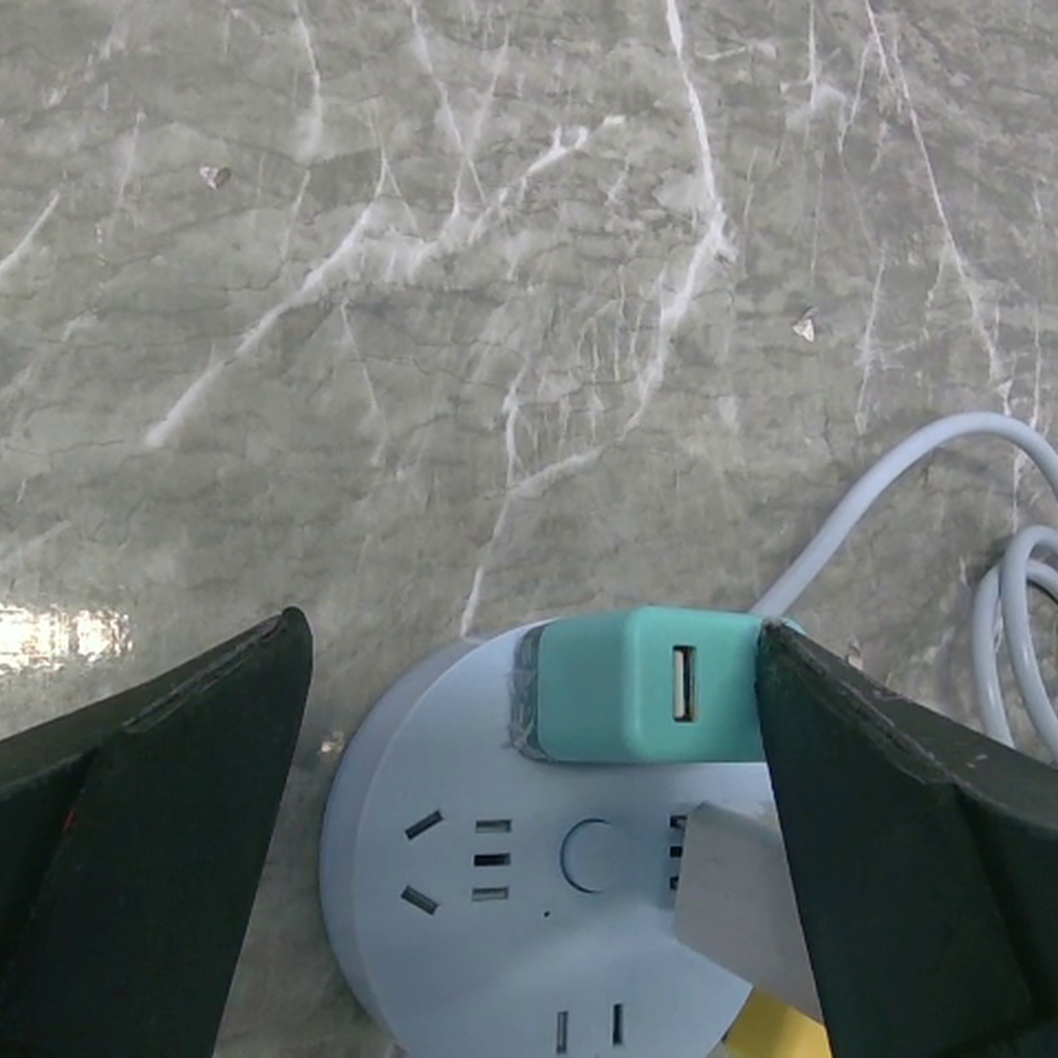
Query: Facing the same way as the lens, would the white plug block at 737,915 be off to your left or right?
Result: Right.
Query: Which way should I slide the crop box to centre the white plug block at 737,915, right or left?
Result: Right.
